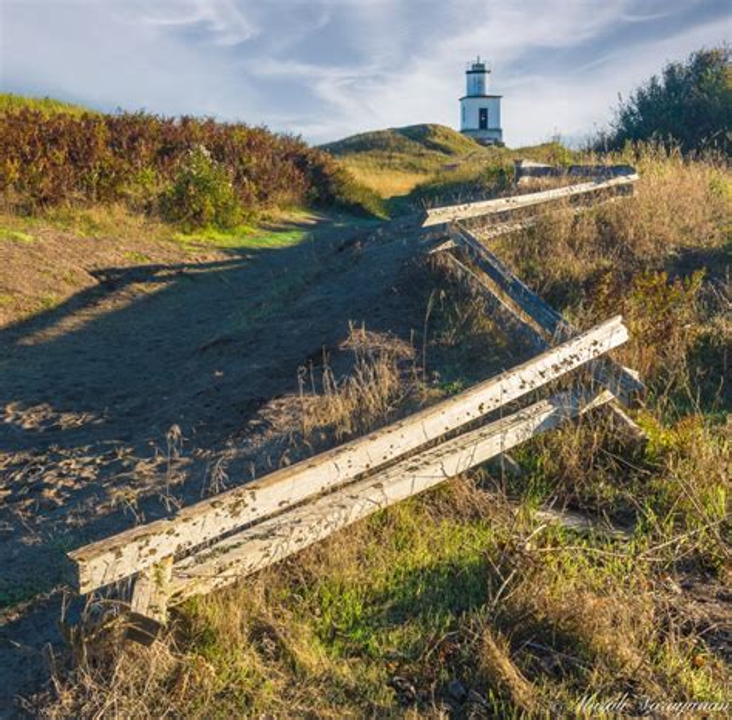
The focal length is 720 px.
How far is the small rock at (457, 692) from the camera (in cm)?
301.7
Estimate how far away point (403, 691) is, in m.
3.048
